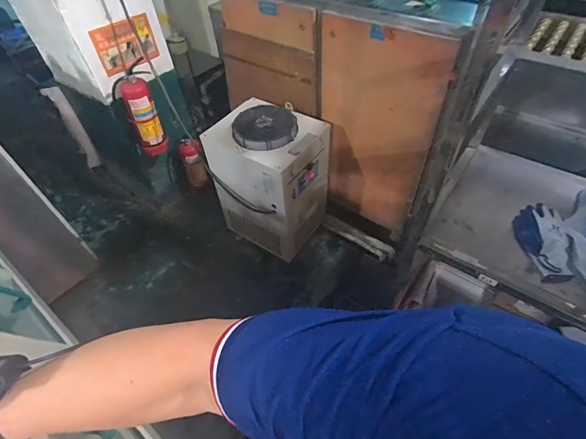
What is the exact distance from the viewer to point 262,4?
4.350 ft

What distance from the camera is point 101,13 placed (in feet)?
4.47

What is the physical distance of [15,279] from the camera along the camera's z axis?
1.01 metres

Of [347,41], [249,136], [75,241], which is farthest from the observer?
[75,241]

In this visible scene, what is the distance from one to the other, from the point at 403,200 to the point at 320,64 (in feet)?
2.21

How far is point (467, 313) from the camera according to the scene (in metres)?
0.22

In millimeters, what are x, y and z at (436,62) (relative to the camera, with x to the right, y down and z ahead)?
(447, -489, 1040)

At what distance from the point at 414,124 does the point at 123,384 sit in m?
1.21

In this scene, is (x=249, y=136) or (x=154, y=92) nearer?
(x=249, y=136)

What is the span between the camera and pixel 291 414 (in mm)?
254

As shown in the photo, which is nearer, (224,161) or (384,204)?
(224,161)

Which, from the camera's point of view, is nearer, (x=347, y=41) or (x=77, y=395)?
(x=77, y=395)

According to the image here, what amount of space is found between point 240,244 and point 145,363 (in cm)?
152.4

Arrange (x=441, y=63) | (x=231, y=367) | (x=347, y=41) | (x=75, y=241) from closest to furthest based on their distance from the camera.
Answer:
(x=231, y=367) < (x=441, y=63) < (x=347, y=41) < (x=75, y=241)

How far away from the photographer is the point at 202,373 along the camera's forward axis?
0.30 m

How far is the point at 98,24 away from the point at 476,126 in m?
1.50

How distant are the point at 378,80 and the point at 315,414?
1.20 m

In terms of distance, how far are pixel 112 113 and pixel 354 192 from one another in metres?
1.19

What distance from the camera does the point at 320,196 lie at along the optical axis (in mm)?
1655

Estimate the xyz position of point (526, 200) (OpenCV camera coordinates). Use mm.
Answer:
(666, -53, 952)

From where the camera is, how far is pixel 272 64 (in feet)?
4.90

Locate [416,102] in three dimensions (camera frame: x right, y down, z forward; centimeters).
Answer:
(43.2, -40.8, 116.2)

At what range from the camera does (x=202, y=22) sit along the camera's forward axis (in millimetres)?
1653
